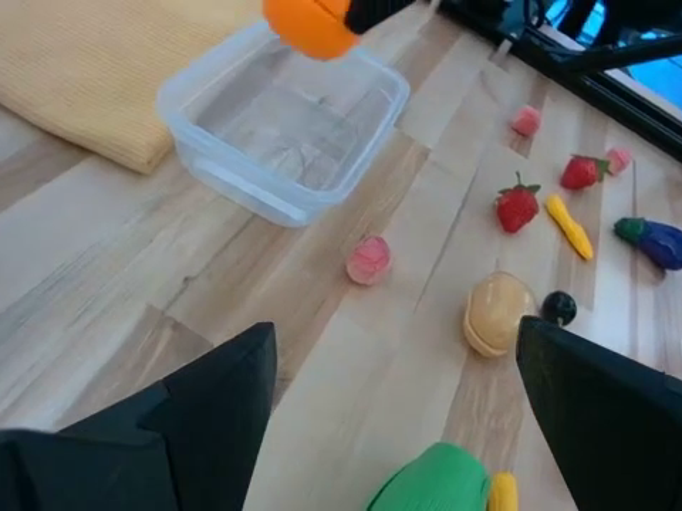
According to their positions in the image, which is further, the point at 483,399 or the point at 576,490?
the point at 483,399

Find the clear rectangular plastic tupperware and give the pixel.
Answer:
[284,127]

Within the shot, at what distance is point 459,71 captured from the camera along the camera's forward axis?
0.521 m

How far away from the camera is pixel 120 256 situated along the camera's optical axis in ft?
0.823

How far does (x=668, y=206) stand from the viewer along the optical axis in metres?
0.514

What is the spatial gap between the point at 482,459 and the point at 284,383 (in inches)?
4.71

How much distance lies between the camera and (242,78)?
1.097 feet

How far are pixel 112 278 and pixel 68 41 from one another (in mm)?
169

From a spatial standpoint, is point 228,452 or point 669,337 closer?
point 228,452

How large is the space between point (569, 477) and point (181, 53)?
0.331 metres

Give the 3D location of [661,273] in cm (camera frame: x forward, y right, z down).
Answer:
(42.9, 30.6, 1.7)

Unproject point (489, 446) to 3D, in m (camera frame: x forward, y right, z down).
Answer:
(0.261, 0.086, 0.110)

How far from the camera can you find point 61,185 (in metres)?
0.264

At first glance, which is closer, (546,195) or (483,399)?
(483,399)

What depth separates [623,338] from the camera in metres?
0.355

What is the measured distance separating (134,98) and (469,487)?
29.1 cm

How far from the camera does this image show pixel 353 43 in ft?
0.734

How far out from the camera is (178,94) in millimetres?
270
